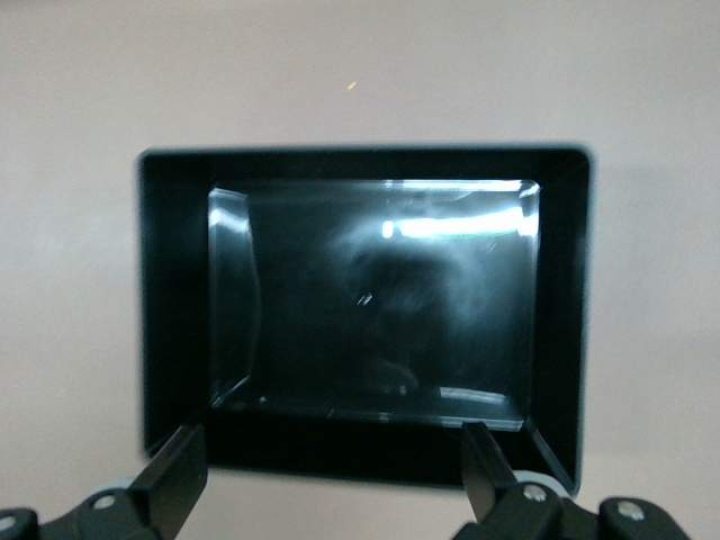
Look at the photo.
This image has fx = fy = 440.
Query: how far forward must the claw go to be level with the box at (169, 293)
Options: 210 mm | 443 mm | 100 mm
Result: 210 mm
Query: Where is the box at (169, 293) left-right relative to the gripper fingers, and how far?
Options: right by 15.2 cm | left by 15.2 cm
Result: left by 15.2 cm
